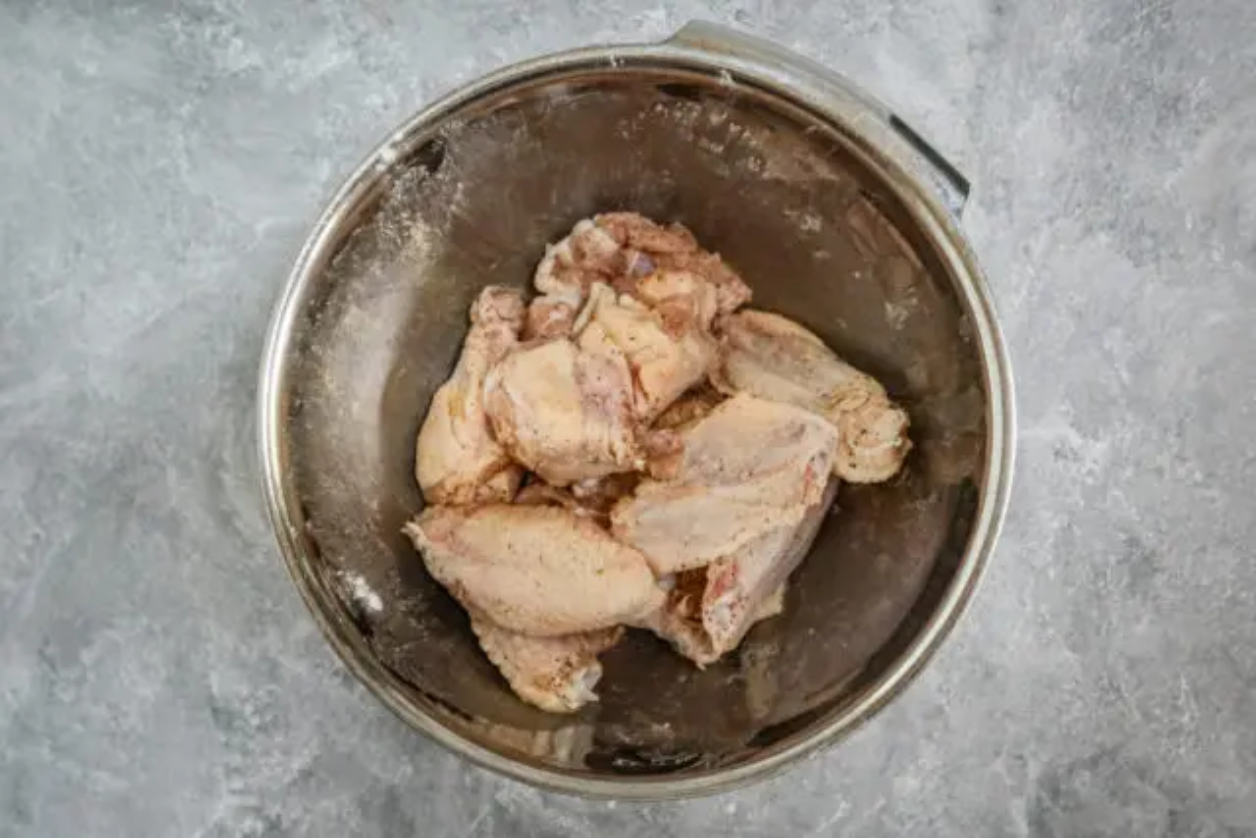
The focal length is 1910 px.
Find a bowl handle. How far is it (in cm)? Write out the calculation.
Pixel: (833, 99)
Edges: (695, 20), (966, 185)
Span in pixels = √((966 − 695)² + (185 − 20)²) = 317 px
True span ≈ 11.2 cm
Depth = focal length × true span / span in pixels = 1910 × 11.2 / 317 = 67.5 cm
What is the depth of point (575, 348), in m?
0.697
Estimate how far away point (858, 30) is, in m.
0.779
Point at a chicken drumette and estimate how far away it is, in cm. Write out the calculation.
Pixel: (464, 419)
Edges: (452, 503), (497, 287)
Span in pixels = √((497 − 452)² + (503 − 287)²) = 221 px
True span ≈ 8.1 cm
Depth = focal length × true span / span in pixels = 1910 × 8.1 / 221 = 70.0 cm
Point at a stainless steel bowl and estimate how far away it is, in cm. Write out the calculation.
Pixel: (795, 254)
Edges: (389, 701), (872, 101)
Span in pixels = √((872 − 389)² + (701 − 101)²) = 770 px
True span ≈ 28.0 cm
Depth = focal length × true span / span in pixels = 1910 × 28.0 / 770 = 69.5 cm
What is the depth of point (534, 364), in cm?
69.4
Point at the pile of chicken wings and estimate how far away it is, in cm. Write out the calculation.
Pixel: (634, 456)
Edges: (470, 609), (784, 318)
Span in pixels = √((784 − 470)² + (609 − 318)²) = 428 px
True span ≈ 15.7 cm
Depth = focal length × true span / span in pixels = 1910 × 15.7 / 428 = 70.1 cm
